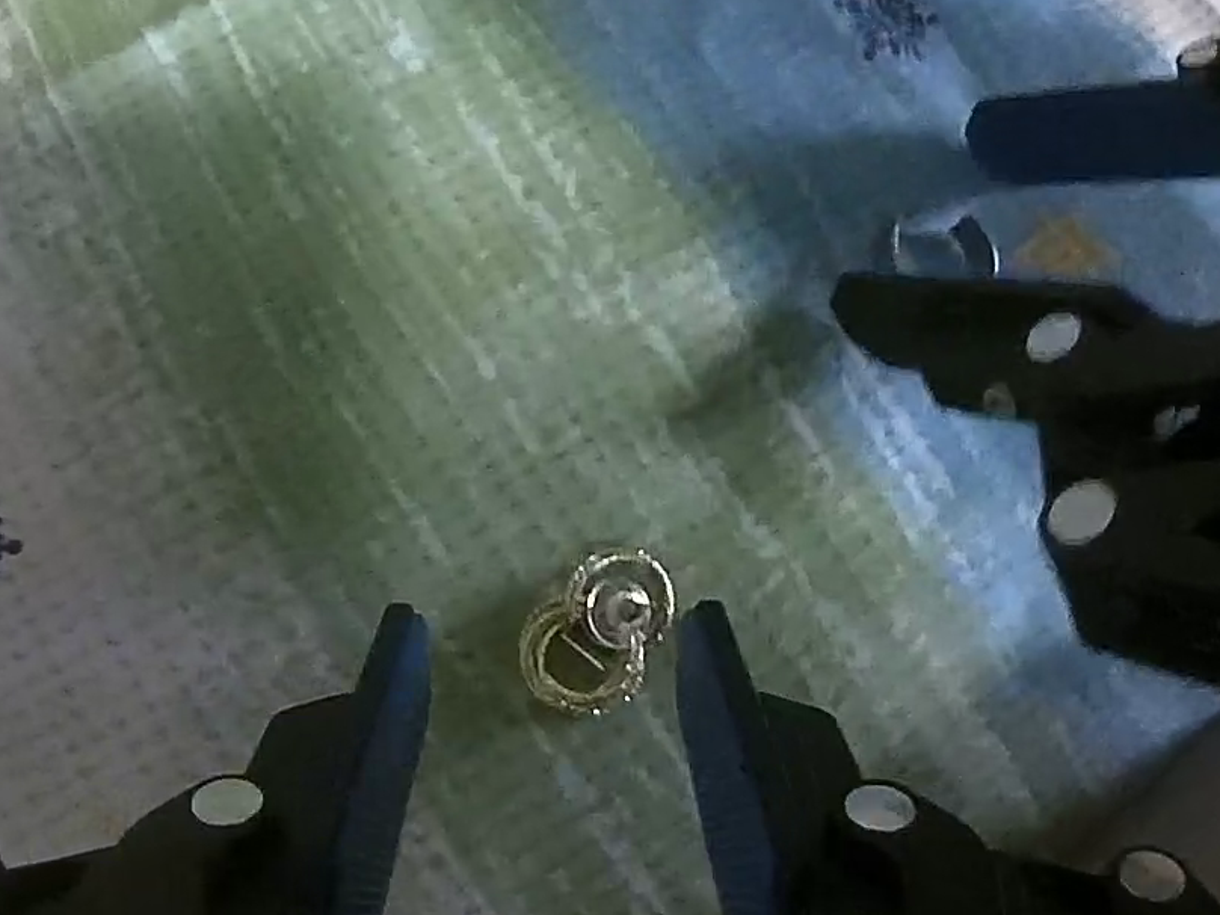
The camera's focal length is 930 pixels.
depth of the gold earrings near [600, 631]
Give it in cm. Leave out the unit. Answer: 13.3
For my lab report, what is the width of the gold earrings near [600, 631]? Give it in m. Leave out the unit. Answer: 0.018
